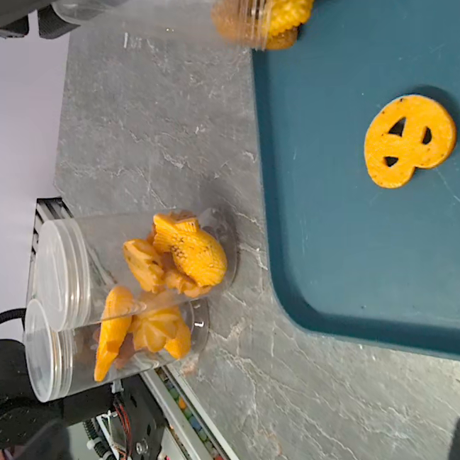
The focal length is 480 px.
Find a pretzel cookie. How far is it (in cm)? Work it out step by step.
Pixel: (410, 139)
Opposite edges: (365, 162), (449, 113)
Size in pixels = √((449 - 365)² + (162 - 113)²) = 97 px
Actual size ≈ 4.6 cm
Depth = focal length × actual size / size in pixels = 480 × 4.6 / 97 = 22.8 cm
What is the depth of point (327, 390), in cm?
28.6
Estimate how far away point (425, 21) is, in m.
0.230
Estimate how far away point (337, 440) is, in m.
0.281
